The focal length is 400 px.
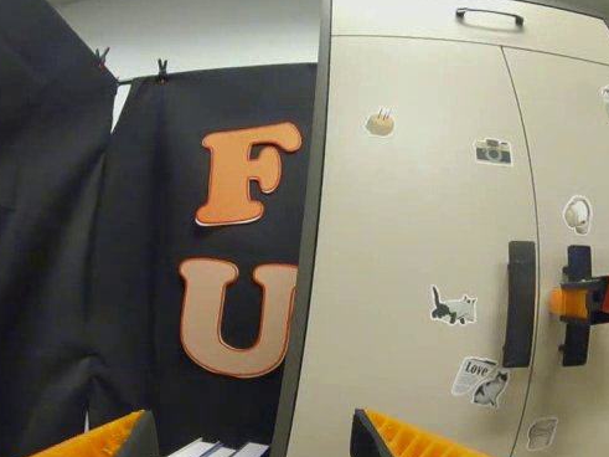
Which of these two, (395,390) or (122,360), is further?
(122,360)

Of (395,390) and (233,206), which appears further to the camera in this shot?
(233,206)

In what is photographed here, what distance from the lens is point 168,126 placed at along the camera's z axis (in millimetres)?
1128

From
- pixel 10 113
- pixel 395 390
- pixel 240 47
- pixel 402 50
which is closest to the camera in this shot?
pixel 395 390

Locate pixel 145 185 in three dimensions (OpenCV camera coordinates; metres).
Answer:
(-0.449, -0.138, 1.056)

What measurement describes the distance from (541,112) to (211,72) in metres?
1.052

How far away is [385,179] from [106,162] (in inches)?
34.68

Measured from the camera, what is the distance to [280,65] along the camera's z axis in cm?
116.3

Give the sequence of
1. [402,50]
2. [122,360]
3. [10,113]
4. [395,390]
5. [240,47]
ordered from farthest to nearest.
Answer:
[240,47], [122,360], [10,113], [402,50], [395,390]

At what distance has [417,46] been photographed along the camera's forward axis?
498mm

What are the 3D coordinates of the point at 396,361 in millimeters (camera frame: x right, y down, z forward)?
(100, 159, 391)

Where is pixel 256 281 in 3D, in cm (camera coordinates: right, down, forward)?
(-12.3, 15.5, 101.2)

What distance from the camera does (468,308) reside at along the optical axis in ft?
1.294

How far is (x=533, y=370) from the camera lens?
1.172 ft

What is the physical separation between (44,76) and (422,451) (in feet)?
3.315

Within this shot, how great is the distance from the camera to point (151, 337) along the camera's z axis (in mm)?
997

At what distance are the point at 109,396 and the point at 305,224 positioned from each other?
0.861m

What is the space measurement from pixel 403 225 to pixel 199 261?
2.378ft

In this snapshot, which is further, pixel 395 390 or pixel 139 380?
pixel 139 380

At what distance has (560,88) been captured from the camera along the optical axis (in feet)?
1.390

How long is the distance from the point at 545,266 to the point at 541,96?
0.820ft

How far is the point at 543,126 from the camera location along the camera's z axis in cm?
41.6

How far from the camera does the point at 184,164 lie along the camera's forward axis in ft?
3.587
